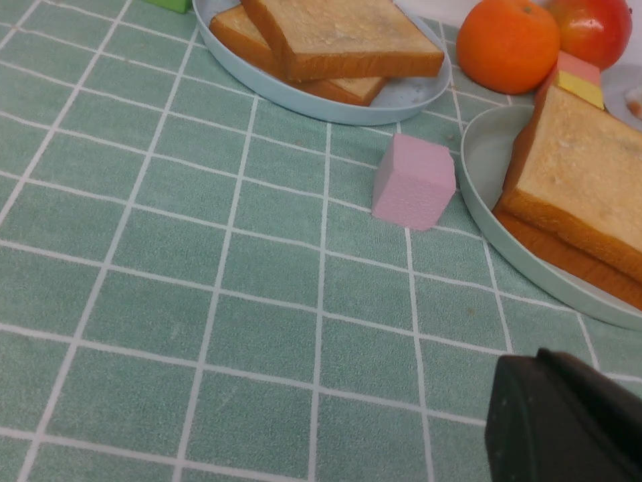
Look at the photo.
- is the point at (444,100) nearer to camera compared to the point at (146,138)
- No
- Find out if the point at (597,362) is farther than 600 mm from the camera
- No
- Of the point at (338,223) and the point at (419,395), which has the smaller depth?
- The point at (419,395)
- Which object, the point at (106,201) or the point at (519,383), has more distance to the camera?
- The point at (106,201)
